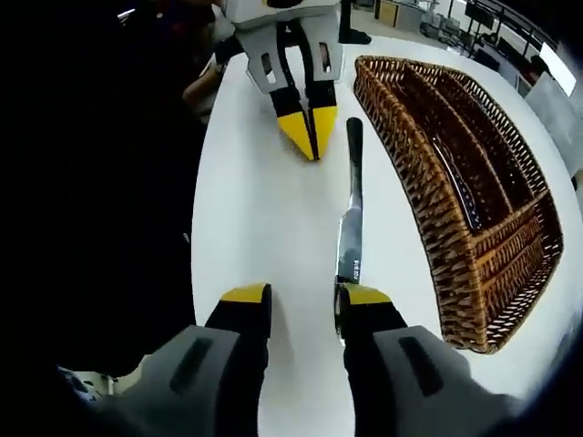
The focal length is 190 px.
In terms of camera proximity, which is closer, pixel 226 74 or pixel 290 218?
pixel 290 218

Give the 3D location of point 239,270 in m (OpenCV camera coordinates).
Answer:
(-0.050, 0.055, 0.145)

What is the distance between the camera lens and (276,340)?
118 mm

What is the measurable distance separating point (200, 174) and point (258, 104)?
0.125 metres

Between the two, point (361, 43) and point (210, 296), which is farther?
point (361, 43)

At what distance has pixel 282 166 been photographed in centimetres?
18.5

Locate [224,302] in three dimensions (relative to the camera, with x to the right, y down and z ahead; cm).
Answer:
(-3.8, 5.0, 8.1)

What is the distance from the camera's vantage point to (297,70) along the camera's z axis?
27.3cm

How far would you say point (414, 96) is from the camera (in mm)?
205

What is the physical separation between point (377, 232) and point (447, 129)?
0.155 m

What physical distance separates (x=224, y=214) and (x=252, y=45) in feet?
0.488

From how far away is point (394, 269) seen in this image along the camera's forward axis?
5.29 inches

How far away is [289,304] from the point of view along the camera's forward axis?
13.1cm

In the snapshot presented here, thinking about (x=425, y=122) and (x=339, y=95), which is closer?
(x=425, y=122)

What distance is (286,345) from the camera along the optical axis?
0.380 ft

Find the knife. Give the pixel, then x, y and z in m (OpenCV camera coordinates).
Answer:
[351,215], at (0.042, 0.010, 0.158)

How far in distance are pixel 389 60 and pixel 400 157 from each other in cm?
16.8

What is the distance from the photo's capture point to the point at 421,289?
124 millimetres
